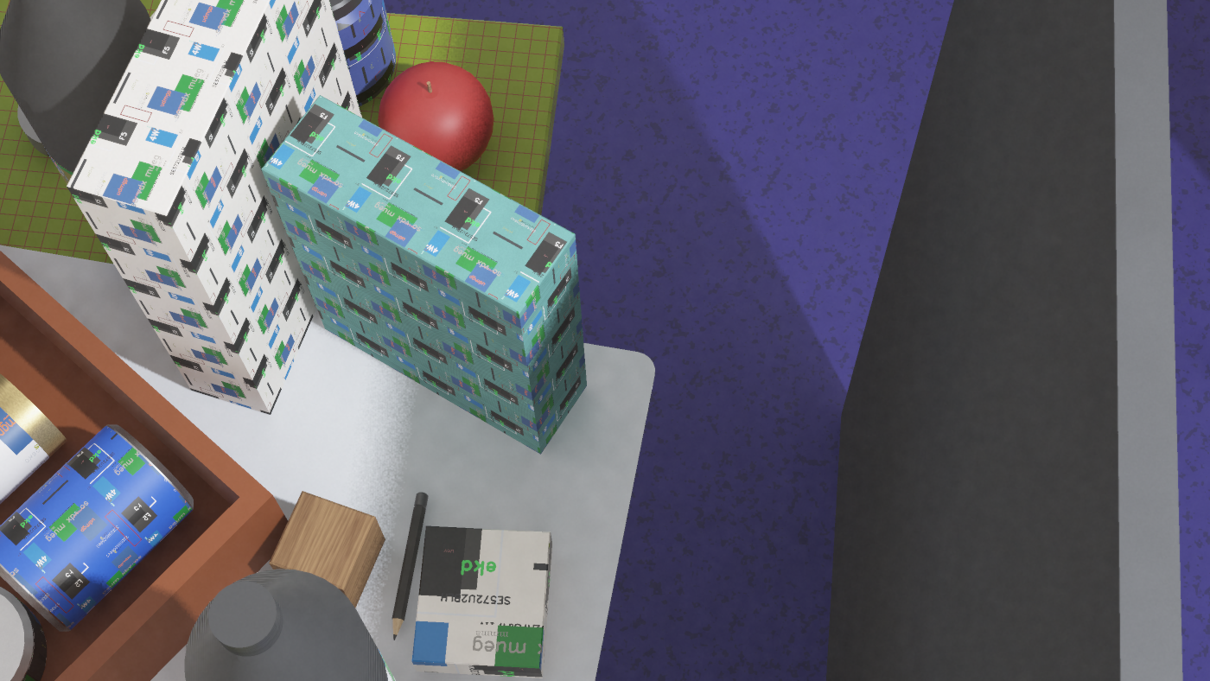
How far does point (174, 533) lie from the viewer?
112.9 cm

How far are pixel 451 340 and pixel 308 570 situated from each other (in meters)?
0.162

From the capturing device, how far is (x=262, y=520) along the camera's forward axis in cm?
107.4

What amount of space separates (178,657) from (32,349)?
0.235 metres

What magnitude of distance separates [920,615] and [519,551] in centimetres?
25.1

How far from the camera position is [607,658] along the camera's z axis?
182.4 centimetres

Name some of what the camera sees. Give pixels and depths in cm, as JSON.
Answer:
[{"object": "box", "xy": [433, 271], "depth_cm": 97.1}]

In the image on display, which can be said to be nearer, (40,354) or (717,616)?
(40,354)

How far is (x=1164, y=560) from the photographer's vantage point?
600 millimetres

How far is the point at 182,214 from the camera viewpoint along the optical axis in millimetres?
930

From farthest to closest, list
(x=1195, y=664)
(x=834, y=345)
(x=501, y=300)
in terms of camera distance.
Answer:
(x=834, y=345) > (x=1195, y=664) > (x=501, y=300)

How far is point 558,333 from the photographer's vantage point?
1040mm

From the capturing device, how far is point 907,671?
1.152 m

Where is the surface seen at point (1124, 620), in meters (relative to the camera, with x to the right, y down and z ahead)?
(0.171, 0.092, 0.592)

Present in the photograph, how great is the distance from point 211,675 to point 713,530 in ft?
3.575

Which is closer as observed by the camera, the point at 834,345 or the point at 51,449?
the point at 51,449

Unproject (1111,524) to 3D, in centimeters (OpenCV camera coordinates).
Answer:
(17.4, 6.3, 61.6)

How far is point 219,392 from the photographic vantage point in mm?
1155
